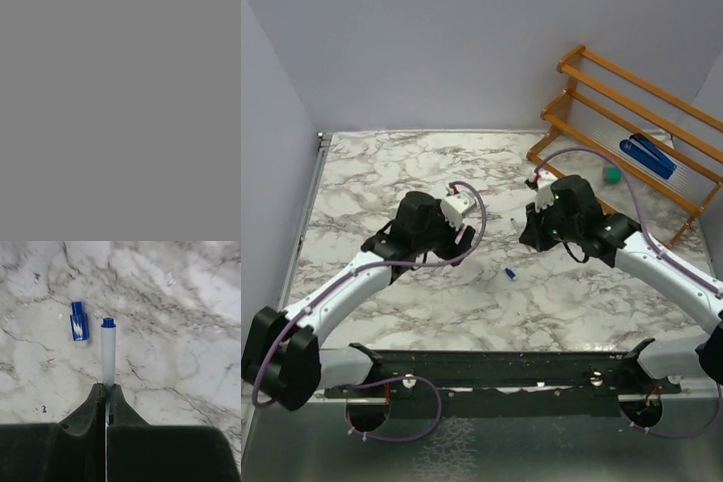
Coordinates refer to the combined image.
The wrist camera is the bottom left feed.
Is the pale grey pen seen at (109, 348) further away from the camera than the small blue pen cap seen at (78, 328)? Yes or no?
no
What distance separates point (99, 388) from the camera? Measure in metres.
0.13
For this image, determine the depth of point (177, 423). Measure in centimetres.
21
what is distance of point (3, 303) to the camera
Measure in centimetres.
18
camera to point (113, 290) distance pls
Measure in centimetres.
17
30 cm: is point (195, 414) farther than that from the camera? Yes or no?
no
